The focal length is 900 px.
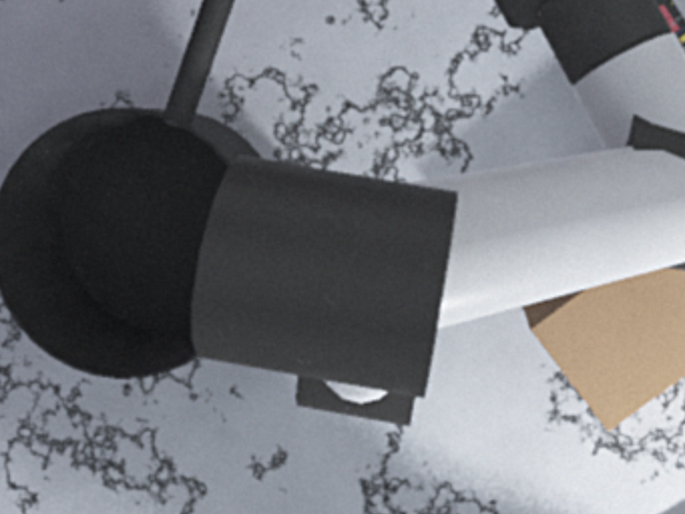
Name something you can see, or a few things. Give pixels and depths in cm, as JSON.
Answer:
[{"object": "box", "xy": [639, 334], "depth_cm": 68.2}, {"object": "pot", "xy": [123, 207], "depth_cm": 79.0}]

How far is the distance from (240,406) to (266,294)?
0.543m

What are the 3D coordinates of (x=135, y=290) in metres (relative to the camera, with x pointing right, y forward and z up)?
(-0.176, 0.801, -0.026)

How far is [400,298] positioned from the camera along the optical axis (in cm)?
27.9

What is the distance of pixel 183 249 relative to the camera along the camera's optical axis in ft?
2.591

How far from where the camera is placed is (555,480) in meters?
0.788

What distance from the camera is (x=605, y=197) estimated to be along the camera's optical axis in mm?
343

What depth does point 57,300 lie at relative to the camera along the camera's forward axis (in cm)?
75.8

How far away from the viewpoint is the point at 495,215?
318 millimetres

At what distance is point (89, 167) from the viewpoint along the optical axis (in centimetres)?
78.8

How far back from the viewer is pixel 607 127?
0.398 m

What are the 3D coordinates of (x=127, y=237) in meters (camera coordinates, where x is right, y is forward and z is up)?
(-0.183, 0.794, 0.019)
